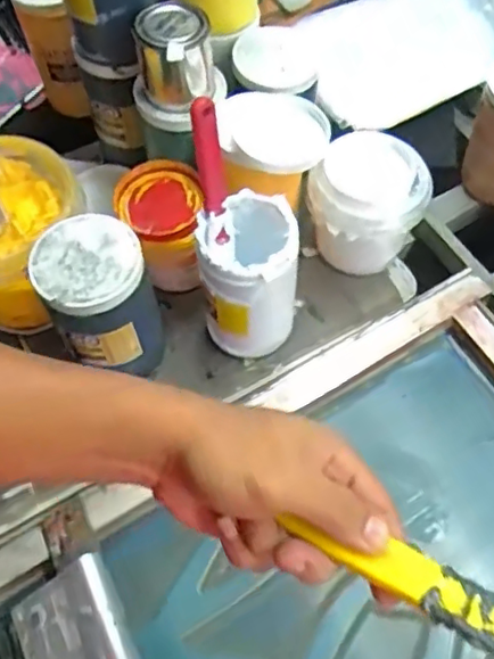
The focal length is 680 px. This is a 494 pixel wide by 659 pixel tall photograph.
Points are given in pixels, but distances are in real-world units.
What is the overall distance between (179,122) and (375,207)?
8.61 inches

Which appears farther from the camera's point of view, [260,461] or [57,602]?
[57,602]

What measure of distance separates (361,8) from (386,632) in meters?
0.807

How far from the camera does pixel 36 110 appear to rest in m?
0.891

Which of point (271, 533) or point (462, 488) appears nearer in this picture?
point (271, 533)

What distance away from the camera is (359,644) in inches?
23.66

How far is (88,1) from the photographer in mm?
649

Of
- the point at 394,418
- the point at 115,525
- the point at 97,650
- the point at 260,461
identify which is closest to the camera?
the point at 260,461

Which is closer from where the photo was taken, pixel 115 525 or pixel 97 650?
pixel 97 650

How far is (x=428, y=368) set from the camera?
0.715 metres

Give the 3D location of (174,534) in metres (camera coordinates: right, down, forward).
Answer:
(-0.065, 0.186, 0.638)

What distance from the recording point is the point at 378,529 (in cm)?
32.4

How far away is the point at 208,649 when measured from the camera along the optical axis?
2.001ft

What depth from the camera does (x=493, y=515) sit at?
0.672 meters

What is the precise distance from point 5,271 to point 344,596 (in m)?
0.419

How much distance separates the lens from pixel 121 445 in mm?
338

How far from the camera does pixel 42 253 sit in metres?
0.588

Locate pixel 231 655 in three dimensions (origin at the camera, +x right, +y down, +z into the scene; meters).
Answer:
(-0.012, 0.281, 0.609)

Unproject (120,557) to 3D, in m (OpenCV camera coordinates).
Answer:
(-0.113, 0.204, 0.635)

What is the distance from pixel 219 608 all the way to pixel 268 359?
9.80 inches

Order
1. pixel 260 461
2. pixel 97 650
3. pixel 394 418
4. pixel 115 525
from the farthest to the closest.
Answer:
1. pixel 394 418
2. pixel 115 525
3. pixel 97 650
4. pixel 260 461

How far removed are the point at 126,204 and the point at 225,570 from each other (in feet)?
1.244

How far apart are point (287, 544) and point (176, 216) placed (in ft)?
1.482
